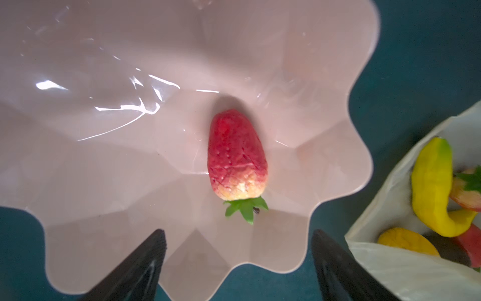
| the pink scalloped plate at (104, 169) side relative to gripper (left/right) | left |
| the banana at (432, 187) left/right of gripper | right |
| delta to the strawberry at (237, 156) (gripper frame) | 0.1 cm left, 2.4 cm up, 5.1 cm forward |
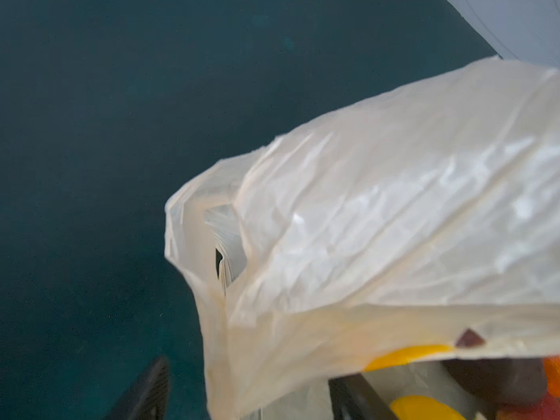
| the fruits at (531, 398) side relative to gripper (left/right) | right |
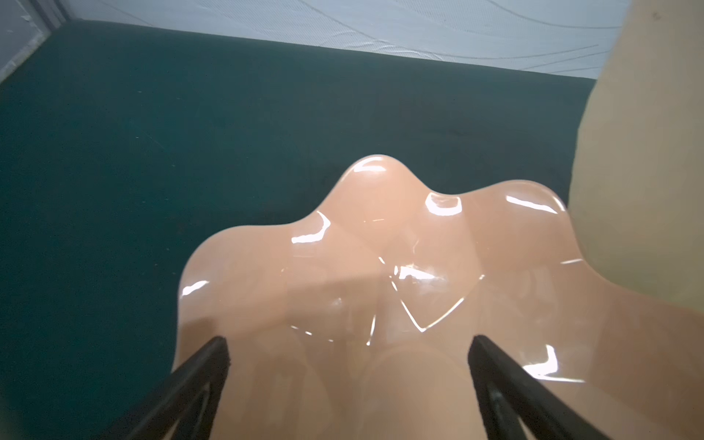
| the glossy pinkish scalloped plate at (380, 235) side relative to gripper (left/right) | right |
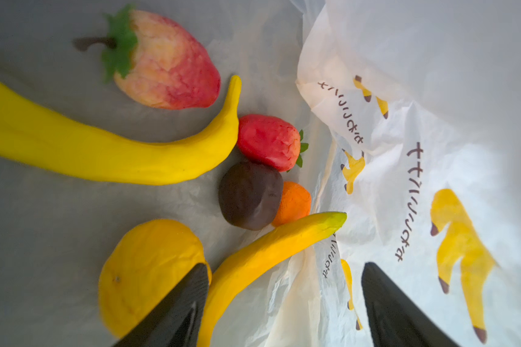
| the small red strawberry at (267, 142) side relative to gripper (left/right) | left |
